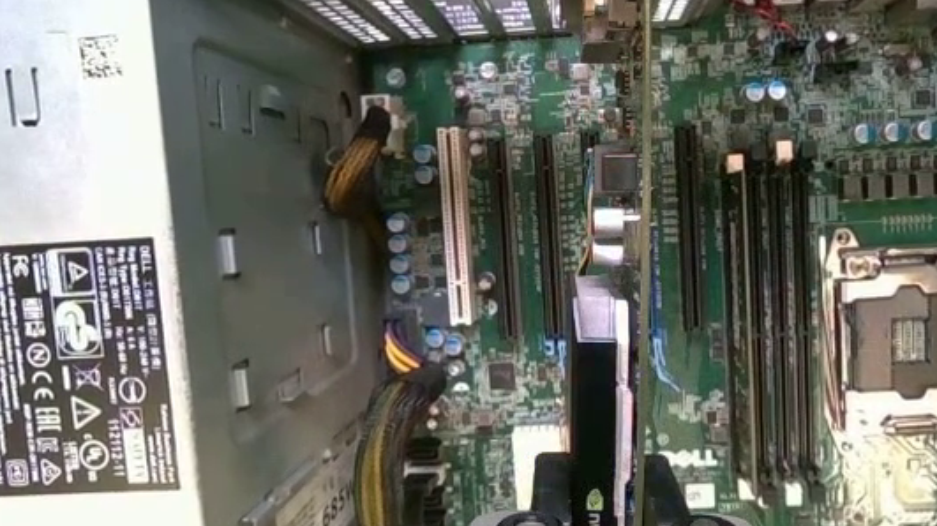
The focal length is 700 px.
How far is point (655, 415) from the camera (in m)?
0.32
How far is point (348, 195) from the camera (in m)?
0.25
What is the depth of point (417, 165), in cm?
30.7
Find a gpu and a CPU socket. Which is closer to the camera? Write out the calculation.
Gpu: at (604, 362), depth: about 13.3 cm
CPU socket: at (906, 343), depth: about 30.5 cm
Comparison: 13.3 < 30.5
Closer to the camera: gpu
